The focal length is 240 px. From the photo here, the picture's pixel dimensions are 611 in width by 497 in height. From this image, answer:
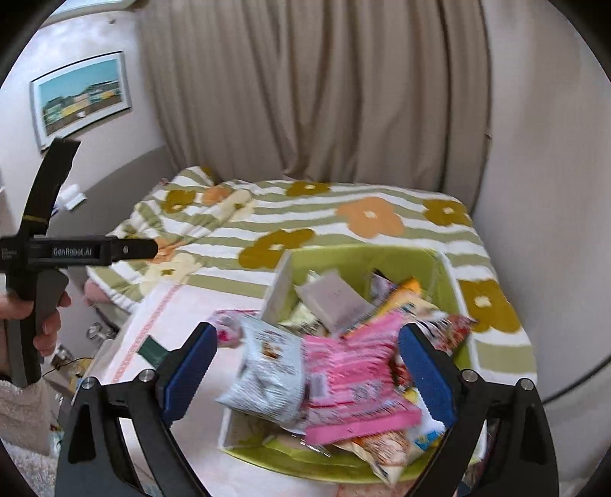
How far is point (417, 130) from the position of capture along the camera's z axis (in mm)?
1018

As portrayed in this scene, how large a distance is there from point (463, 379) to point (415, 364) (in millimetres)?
28

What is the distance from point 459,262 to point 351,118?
37.16 inches

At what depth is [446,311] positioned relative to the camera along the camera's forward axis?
0.294 meters

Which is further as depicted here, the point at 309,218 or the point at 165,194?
the point at 165,194

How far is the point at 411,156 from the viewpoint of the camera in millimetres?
1119

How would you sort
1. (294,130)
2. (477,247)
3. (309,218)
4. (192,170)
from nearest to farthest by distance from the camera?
(477,247)
(309,218)
(294,130)
(192,170)

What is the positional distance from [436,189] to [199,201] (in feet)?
4.490

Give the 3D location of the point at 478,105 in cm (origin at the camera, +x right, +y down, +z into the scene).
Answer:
(88.0, -79.4, 74.6)

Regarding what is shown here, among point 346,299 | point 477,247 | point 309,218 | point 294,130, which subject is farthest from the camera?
point 294,130

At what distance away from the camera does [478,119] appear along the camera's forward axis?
0.797 metres

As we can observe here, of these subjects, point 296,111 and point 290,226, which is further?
point 296,111

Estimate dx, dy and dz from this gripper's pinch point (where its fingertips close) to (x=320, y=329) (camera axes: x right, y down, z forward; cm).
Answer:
(1.9, 6.0, 19.3)

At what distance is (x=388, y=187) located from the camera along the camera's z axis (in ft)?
3.706

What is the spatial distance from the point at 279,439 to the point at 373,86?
1.365m

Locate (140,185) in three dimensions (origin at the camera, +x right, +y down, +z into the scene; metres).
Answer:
(-1.149, -0.520, 1.261)

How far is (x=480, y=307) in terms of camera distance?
50.5 cm

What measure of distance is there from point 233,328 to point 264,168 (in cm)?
134.7

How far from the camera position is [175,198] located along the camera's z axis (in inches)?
46.04

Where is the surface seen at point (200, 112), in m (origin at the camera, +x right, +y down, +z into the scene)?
(-0.738, -1.030, 1.268)

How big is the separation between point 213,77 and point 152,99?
628 millimetres

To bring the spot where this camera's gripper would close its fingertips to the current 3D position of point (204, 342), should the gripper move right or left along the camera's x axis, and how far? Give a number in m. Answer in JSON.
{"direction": "left", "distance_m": 0.045}

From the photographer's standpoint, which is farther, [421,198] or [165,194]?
[165,194]

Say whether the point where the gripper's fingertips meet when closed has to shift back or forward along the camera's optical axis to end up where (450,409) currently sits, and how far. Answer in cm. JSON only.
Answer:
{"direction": "back", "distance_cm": 7.3}

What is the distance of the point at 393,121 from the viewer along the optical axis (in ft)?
3.299

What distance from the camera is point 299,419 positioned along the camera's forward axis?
0.201 meters

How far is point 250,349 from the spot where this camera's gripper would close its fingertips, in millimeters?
123
